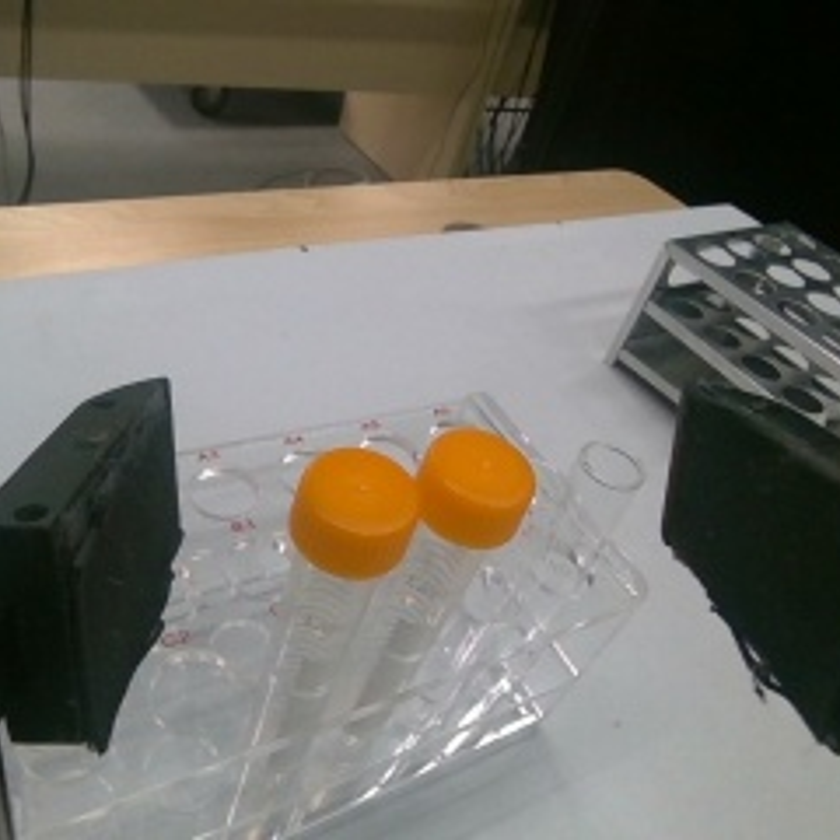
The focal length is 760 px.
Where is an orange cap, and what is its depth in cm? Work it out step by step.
Position in the image: (355, 512)
Opposite edges: (325, 569), (382, 457)
Span in the image = √((382 − 325)² + (569 − 457)²) = 126 px
True span ≈ 2.2 cm
Distance from the camera = focal length × true span / span in the image = 760 × 2.2 / 126 = 13.3 cm
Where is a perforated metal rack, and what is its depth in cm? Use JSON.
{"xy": [761, 313], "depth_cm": 32.5}
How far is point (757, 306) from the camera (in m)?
0.325
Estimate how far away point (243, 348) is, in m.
0.347
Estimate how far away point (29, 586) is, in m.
0.067
